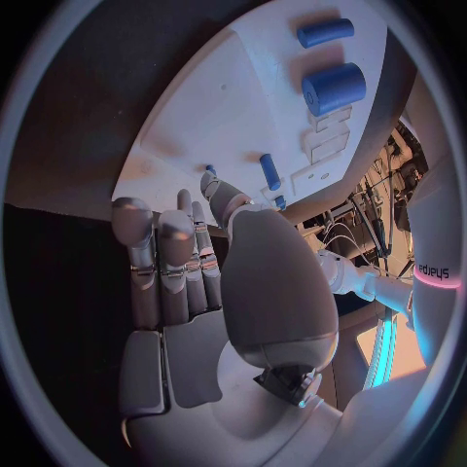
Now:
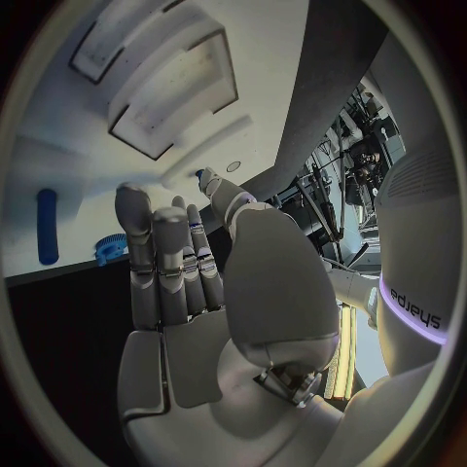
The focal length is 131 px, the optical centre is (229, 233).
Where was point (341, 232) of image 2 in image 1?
[389, 248]
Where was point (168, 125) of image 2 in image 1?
[322, 153]
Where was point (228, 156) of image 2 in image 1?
[325, 170]
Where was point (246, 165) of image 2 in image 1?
[328, 178]
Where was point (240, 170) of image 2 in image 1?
[325, 180]
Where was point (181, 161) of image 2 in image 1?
[307, 168]
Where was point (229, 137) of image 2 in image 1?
[330, 161]
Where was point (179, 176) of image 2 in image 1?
[302, 176]
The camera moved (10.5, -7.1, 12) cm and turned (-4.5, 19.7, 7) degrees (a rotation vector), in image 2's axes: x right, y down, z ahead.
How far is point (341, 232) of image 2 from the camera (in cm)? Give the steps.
Match in image 1: (389, 248)
Lens distortion: too large to triangulate
Estimated depth ≈ 57.0 cm
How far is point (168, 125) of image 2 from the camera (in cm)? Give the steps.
Match in image 1: (322, 153)
Lens distortion: too large to triangulate
Estimated depth ≈ 6.4 cm
